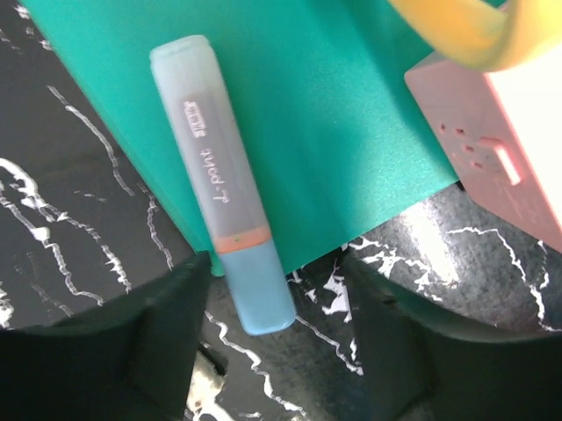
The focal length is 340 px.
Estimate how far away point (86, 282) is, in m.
0.167
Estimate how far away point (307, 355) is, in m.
0.172
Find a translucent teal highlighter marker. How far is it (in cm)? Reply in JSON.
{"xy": [215, 167], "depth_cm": 12.6}
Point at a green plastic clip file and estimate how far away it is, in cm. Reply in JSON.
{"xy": [351, 105], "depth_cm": 13.2}
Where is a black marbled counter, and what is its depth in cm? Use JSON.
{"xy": [53, 219], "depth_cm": 15.7}
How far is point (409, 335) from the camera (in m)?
0.068
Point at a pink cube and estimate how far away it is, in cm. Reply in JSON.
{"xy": [500, 149], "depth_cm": 8.3}
